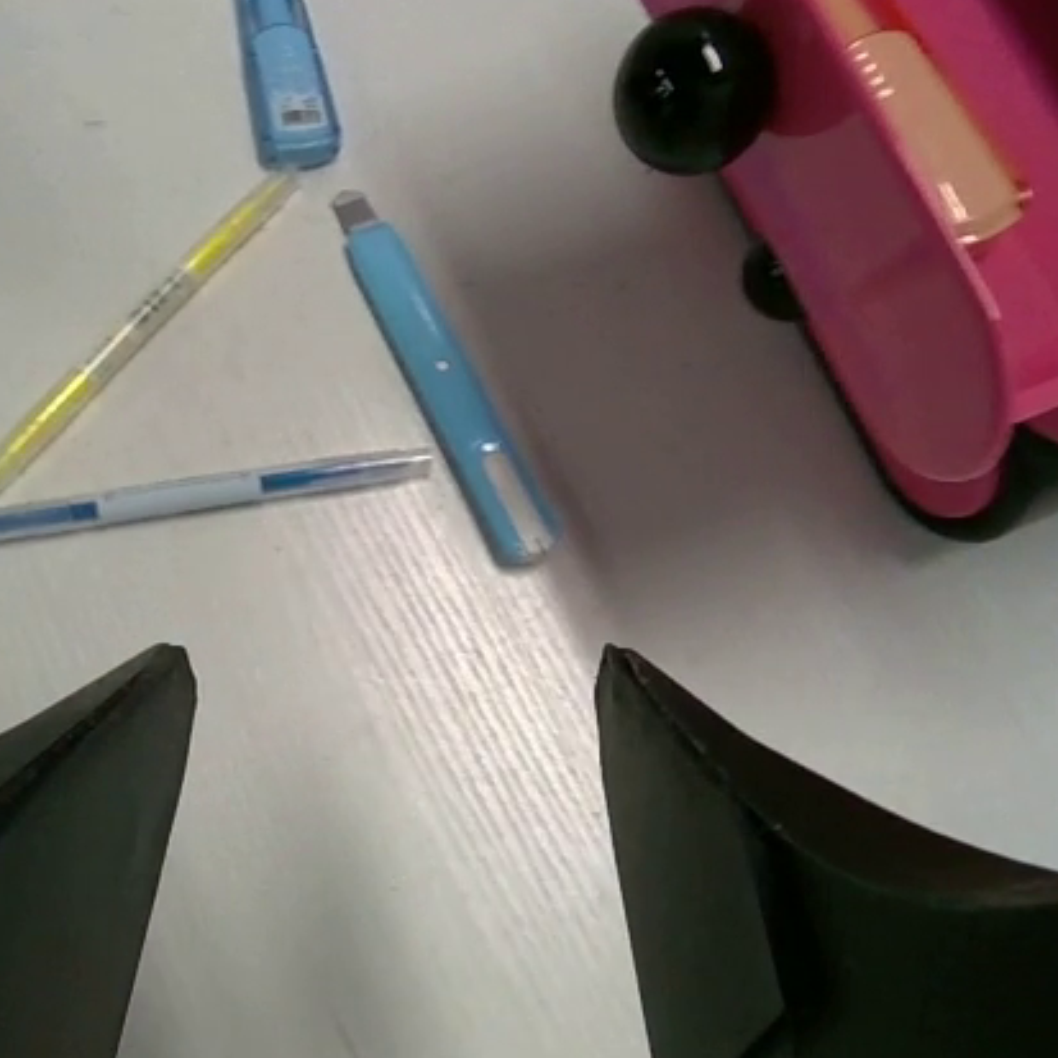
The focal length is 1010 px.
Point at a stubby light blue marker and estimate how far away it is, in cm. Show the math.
Pixel: (290, 98)
Opposite edges: (244, 68), (317, 54)
Span in the image = √((317 - 244)² + (68 - 54)²) = 74 px
Actual span ≈ 2.6 cm
Distance from the camera = focal length × actual span / span in the image = 1010 × 2.6 / 74 = 35.5 cm
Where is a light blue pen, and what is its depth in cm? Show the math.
Pixel: (513, 508)
Opposite edges: (412, 390), (467, 363)
Span in the image = √((467 - 412)² + (390 - 363)²) = 61 px
Actual span ≈ 2.0 cm
Distance from the camera = focal length × actual span / span in the image = 1010 × 2.0 / 61 = 33.1 cm
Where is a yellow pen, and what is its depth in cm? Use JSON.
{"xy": [67, 398], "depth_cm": 30.8}
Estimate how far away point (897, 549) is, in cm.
32.5
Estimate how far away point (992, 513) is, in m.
0.29
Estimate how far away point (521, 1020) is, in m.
0.28
